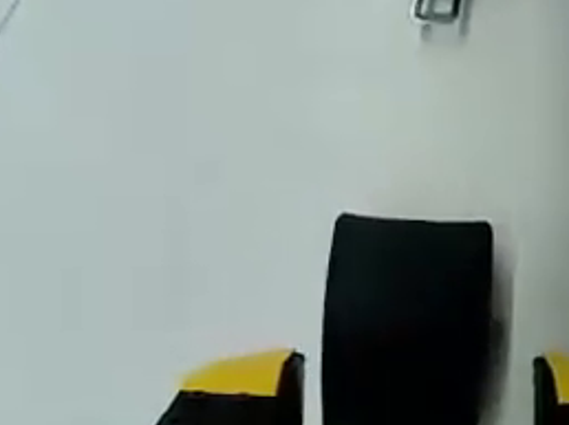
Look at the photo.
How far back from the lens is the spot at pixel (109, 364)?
It's about 19.2 cm away.
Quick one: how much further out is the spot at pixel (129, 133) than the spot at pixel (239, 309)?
5.0 cm behind.
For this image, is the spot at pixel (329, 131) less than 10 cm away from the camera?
Nope.
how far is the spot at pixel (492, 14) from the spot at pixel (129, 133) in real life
It comes to 19.2 cm.
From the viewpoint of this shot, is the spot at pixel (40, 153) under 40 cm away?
Yep.
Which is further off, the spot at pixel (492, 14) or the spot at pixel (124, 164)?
The spot at pixel (124, 164) is farther.
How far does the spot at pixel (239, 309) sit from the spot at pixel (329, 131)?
I'd say 8.3 cm.
